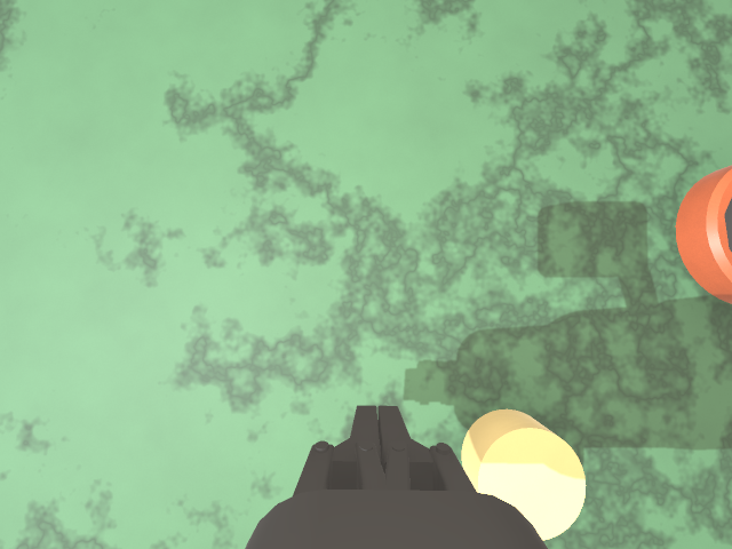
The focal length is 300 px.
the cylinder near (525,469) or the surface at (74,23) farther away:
the surface at (74,23)
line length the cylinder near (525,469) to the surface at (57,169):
325 mm
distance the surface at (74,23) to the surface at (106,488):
296 mm
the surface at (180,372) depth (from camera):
182 mm
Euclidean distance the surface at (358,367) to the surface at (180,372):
108 mm
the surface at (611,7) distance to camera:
201 mm
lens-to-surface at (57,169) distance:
192 mm
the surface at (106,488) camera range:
177 mm
